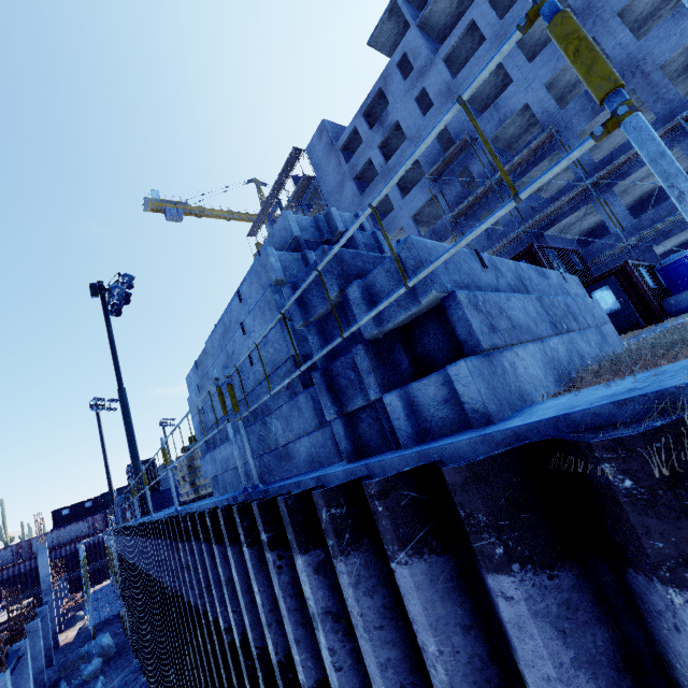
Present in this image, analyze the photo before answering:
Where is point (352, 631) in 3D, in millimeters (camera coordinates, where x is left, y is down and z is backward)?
(-48, 1713, -2049)

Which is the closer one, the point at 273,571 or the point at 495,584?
the point at 495,584

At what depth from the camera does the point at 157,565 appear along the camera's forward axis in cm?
757

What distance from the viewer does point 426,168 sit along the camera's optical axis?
2839 centimetres

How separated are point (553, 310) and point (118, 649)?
94.6 ft

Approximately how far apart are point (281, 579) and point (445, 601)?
5.11 ft

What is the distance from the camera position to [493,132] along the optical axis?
78.5 feet

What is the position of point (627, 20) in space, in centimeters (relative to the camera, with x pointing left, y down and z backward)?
(-1620, -1847, -1967)

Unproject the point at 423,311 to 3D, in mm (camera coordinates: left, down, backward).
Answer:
(-482, -200, -2100)

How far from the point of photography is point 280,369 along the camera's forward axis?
3582mm

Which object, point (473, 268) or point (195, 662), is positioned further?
point (195, 662)

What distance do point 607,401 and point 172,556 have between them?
22.7 ft

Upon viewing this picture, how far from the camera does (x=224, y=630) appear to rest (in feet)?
12.5

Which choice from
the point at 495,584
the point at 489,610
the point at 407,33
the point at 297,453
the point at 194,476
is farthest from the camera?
the point at 407,33

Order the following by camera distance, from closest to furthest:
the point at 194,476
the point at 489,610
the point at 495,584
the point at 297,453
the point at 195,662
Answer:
the point at 495,584 < the point at 489,610 < the point at 297,453 < the point at 195,662 < the point at 194,476

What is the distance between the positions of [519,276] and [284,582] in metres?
3.07

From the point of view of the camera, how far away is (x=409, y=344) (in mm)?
2221

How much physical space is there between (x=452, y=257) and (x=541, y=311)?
1.12 meters

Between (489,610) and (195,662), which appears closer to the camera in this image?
(489,610)

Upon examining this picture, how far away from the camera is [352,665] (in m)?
2.02

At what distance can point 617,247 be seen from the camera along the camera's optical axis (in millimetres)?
18141

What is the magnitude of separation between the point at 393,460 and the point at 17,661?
2320 centimetres

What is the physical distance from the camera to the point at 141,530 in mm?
8859
